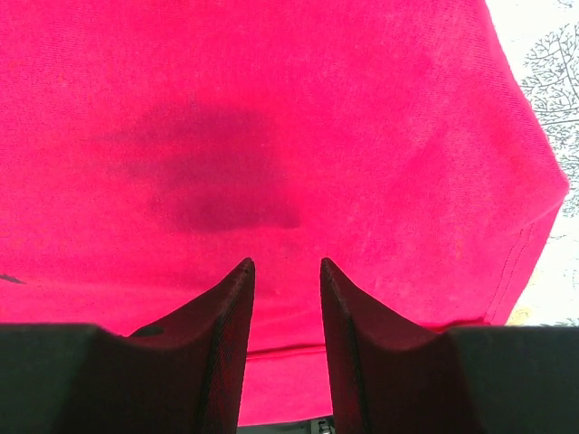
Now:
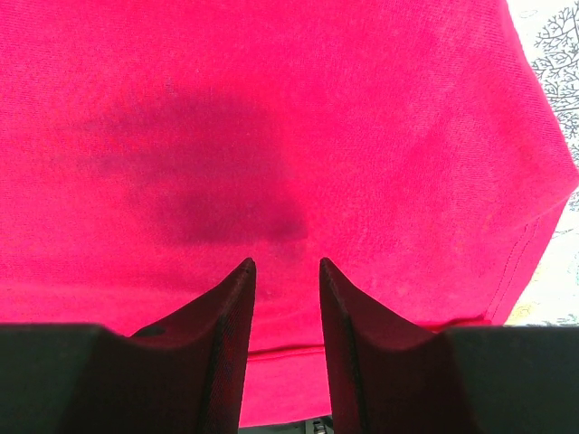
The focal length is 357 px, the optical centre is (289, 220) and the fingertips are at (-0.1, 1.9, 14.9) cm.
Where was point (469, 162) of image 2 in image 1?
[465, 171]
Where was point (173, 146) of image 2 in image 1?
[194, 155]
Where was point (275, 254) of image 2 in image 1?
[285, 256]
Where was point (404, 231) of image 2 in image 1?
[406, 234]
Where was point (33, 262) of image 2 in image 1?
[63, 261]
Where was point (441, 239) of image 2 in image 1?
[440, 242]
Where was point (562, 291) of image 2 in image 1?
[559, 295]
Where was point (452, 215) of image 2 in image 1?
[450, 220]
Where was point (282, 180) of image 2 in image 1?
[292, 187]
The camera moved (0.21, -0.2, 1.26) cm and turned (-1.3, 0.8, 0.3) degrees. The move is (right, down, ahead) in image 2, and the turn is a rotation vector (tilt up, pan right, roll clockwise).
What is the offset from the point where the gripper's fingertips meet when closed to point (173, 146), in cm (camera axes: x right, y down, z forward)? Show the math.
Same point in image 1: (194, 155)
Lens distortion: small
With the camera's turn undone = (194, 155) rotated by (1.3, -0.8, -0.3) degrees = (188, 147)
Disparity in x = 188 − 173 = 15 px
Pixels from centre = 188 − 289 = -101 px
Depth = (focal length × move right − pixels from centre × move ahead) ÷ disparity = (357 × 0.21 − (-101) × 1.26) ÷ 15 = (74.97 − (-127.26)) ÷ 15 = 202.23 ÷ 15 = 13.5 cm
Right of the camera = (x − centre x) × depth ÷ focal length = (173 − 289) × 13.5 ÷ 357 = -4.4 cm
Down from the camera = (y − centre y) × depth ÷ focal length = (146 − 220) × 13.5 ÷ 357 = -2.8 cm
Offset = (right, down, depth) − fingertips = (-4.4, -2.8, 13.5) − (-0.1, 1.9, 14.9) = (-4.3, -4.7, -1.4) cm
Is that point where the fingertips would close? no
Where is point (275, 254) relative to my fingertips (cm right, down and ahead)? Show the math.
Same point in image 1: (285, 256)
Lens distortion: small
With the camera's turn undone = (285, 256) rotated by (1.3, -0.8, -0.3) degrees = (280, 248)
Disparity in y = 248 − 254 = -6 px, too small to triangulate
Estimated depth ≈ 17.2 cm
Right of the camera = (x − centre x) × depth ÷ focal length = (275 − 289) × 17.2 ÷ 357 = -0.7 cm
Down from the camera = (y − centre y) × depth ÷ focal length = (254 − 220) × 17.2 ÷ 357 = 1.6 cm
Offset = (right, down, depth) − fingertips = (-0.7, 1.6, 17.2) − (-0.1, 1.9, 14.9) = (-0.6, -0.3, 2.3) cm
Is that point where the fingertips would close? no
